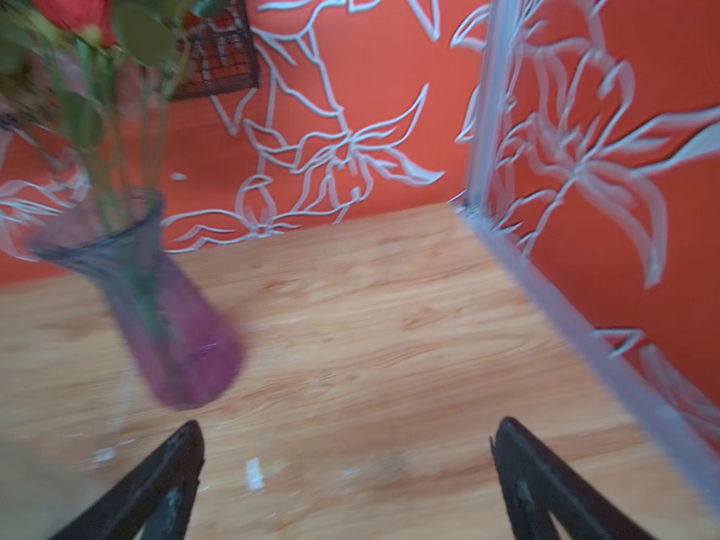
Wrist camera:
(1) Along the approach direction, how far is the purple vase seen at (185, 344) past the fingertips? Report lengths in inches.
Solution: ~7.3 in.
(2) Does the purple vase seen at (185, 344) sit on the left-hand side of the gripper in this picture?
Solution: Yes.
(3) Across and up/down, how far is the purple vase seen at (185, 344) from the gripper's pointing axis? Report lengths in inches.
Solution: 6.7 in left, 5.0 in down.
